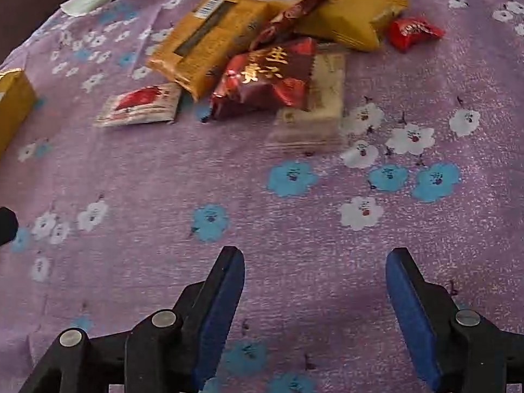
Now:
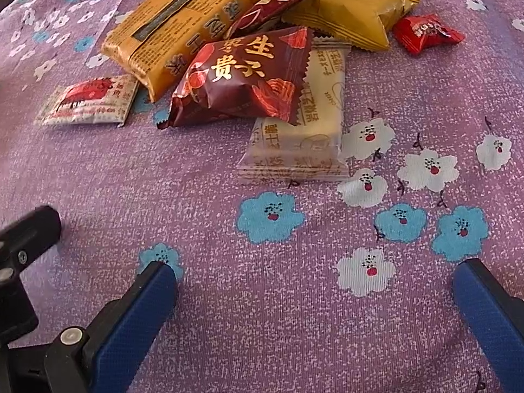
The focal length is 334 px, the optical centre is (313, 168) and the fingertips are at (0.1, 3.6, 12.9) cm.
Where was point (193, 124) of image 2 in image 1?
[229, 117]
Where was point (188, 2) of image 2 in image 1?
[217, 23]
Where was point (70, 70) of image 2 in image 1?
[117, 82]
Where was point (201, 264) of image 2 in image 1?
[242, 215]
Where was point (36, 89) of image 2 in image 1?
[87, 99]
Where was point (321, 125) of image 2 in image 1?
[326, 111]
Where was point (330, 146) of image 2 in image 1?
[333, 125]
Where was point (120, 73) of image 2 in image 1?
[164, 82]
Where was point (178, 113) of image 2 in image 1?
[218, 109]
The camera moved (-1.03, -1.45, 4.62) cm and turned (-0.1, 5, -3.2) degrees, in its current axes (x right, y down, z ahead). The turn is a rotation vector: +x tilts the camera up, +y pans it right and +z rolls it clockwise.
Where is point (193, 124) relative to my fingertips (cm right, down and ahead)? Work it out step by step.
Same point in image 1: (229, 117)
Lens distortion: small
Without the rotation = (229, 117) rotated by (0.1, -5, 3.2) degrees = (200, 110)
Shift in y = 110 − 124 = -14 px
Pixels from centre = 110 − 168 = -58 px
Depth = (focal length × move down − pixels from centre × move ahead) ÷ shift = (334 × (-1.45) − (-58) × 4.62) ÷ (-14) = (-484.3 − (-267.96)) ÷ (-14) = -216.34 ÷ (-14) = 15.5 cm
Right of the camera ≈ -5.8 cm
Down from the camera ≈ -2.1 cm
From the fingertips = (right, down, depth) − fingertips = (-5.8, -2.1, 15.5) − (0.1, 3.6, 12.9) = (-5.9, -5.7, 2.6) cm
Between the fingers? no
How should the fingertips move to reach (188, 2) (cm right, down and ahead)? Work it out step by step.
Same point in image 1: (217, 23)
Lens distortion: too large to triangulate
Depth by eye ≈ 16.4 cm
Right of the camera ≈ -7.1 cm
Down from the camera ≈ -9.4 cm
From the fingertips = (right, down, depth) − fingertips = (-7.1, -9.4, 16.4) − (0.1, 3.6, 12.9) = (-7.2, -13.0, 3.5) cm
Between the fingers? no
